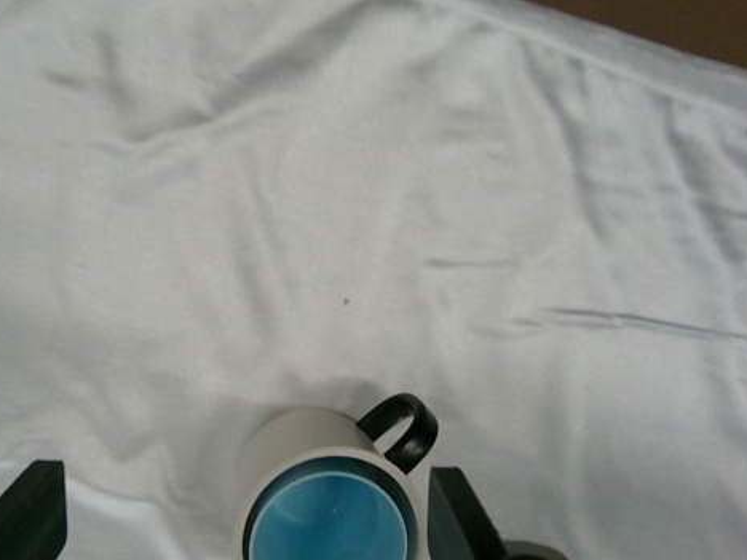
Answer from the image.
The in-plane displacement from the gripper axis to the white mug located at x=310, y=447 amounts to 21 millimetres right and 40 millimetres down.
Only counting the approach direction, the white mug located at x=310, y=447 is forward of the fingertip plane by 131 millimetres.
